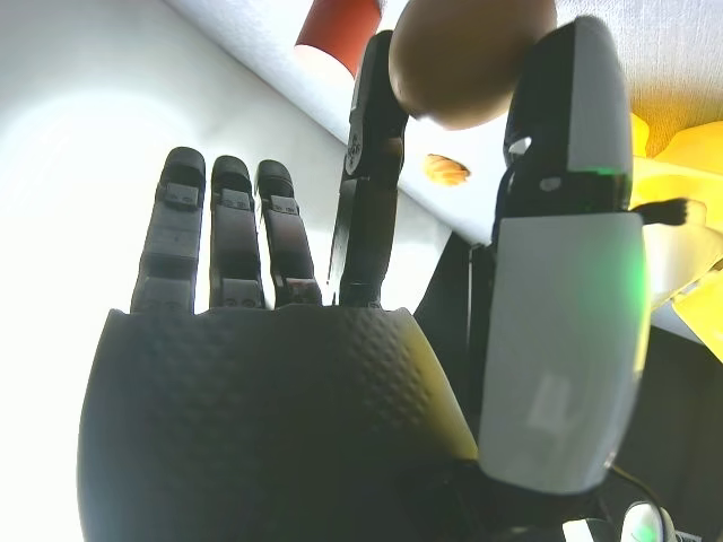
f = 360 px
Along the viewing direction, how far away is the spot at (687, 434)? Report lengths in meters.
It's about 0.77 m away.
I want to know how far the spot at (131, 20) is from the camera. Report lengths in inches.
I'd estimate 9 in.
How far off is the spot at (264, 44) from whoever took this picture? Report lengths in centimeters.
Its depth is about 23 cm.
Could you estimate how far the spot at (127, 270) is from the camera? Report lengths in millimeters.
Around 275 mm.
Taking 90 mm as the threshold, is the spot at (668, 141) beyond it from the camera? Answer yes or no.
yes
